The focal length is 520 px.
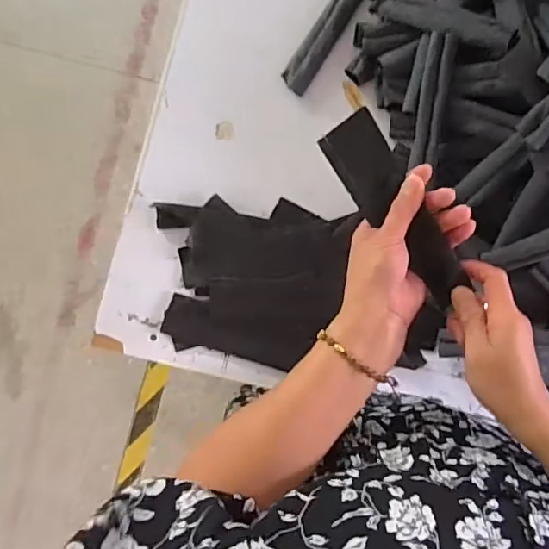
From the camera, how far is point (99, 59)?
153.9 centimetres

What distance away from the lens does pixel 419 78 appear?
58.0 cm

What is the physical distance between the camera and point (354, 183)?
0.445 metres

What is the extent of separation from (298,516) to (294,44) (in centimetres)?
56.9

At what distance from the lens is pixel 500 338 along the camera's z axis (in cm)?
38.9

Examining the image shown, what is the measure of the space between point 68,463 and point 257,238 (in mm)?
1131

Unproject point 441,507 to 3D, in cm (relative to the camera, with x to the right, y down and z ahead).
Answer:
(9.2, 12.7, 27.5)

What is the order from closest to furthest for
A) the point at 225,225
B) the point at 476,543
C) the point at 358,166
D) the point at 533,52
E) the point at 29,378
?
the point at 476,543 → the point at 358,166 → the point at 533,52 → the point at 225,225 → the point at 29,378

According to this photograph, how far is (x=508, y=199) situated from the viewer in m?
0.567

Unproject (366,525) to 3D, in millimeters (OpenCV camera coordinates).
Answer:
(49, 129, 267)

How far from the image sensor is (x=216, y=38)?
67.1cm

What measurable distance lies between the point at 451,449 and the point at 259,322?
0.326 meters

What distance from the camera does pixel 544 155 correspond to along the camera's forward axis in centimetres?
49.2

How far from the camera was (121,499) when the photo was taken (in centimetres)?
32.7

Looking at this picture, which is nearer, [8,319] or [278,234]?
[278,234]

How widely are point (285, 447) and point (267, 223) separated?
0.337 meters

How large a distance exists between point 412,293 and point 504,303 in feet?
0.250

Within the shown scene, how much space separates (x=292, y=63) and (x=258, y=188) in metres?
0.166

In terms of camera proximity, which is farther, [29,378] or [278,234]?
[29,378]

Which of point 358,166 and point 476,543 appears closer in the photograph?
point 476,543

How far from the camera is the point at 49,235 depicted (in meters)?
1.611

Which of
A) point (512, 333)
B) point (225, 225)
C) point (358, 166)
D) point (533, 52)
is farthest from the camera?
point (225, 225)

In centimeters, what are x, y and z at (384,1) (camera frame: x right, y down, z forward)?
(13.6, -33.4, 61.0)
